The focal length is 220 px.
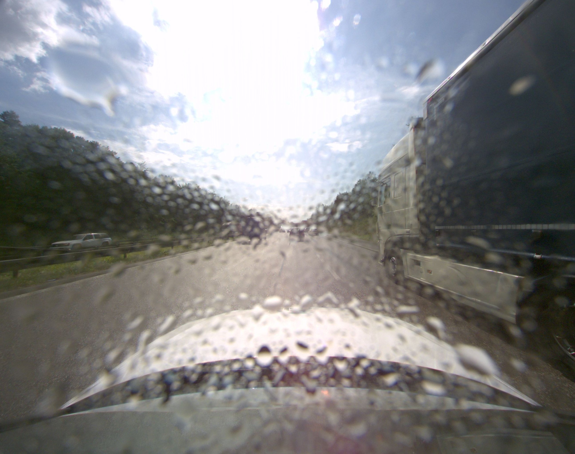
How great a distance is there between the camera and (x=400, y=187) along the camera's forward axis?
5.51m

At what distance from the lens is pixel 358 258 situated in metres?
10.3

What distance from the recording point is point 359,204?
52739 mm

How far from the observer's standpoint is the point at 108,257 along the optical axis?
1061cm

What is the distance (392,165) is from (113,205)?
50.0 metres

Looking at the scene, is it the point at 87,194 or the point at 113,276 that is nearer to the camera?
the point at 113,276

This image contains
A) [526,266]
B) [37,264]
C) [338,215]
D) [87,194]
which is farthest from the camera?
[338,215]

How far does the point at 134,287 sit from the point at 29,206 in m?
38.0

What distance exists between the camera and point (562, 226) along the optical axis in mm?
2097

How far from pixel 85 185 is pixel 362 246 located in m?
47.6

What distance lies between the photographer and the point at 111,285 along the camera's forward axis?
5.87 metres

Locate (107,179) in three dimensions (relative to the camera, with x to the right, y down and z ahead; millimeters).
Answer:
(-34289, -8607, 40061)

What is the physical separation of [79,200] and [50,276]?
4018 centimetres

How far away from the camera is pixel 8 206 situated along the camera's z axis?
1040 inches

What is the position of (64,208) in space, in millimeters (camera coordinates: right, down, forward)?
(-33914, -2488, 32159)

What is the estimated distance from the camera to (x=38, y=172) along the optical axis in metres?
33.1

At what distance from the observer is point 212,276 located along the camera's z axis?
21.9 feet

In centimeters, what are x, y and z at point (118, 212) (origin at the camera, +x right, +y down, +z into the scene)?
(-3357, -263, 4173)

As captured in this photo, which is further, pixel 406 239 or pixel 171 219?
pixel 171 219

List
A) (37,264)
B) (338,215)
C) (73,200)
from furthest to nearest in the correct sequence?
(338,215)
(73,200)
(37,264)

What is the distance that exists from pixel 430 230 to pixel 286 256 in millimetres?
7972

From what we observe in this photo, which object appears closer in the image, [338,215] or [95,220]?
[95,220]

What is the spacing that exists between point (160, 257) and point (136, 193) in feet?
144
